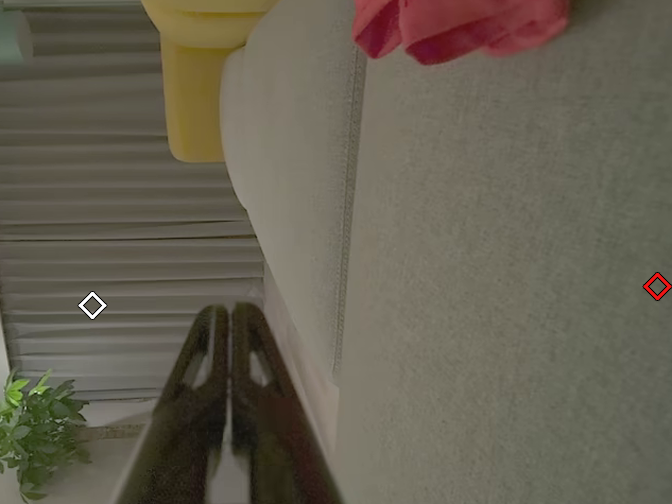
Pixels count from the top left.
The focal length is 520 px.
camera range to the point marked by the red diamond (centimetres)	15
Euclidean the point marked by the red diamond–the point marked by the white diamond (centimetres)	404
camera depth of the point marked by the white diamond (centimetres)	369
